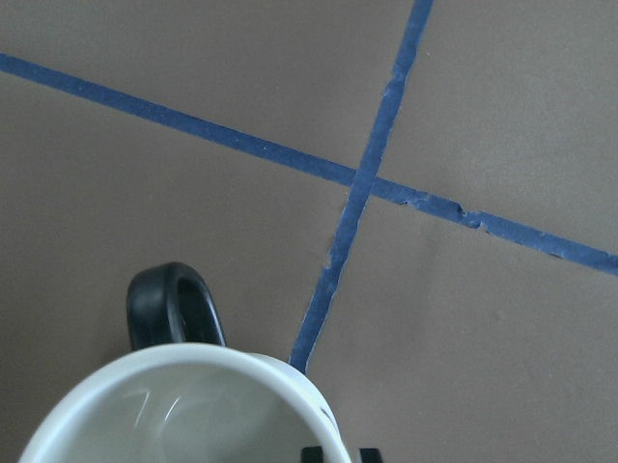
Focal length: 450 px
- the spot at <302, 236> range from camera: 22 cm
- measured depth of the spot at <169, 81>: 24 cm
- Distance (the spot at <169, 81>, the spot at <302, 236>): 11 cm
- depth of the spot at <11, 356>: 21 cm
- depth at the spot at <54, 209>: 23 cm
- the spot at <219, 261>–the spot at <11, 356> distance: 11 cm
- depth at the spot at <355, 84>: 24 cm
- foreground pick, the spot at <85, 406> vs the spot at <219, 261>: the spot at <85, 406>
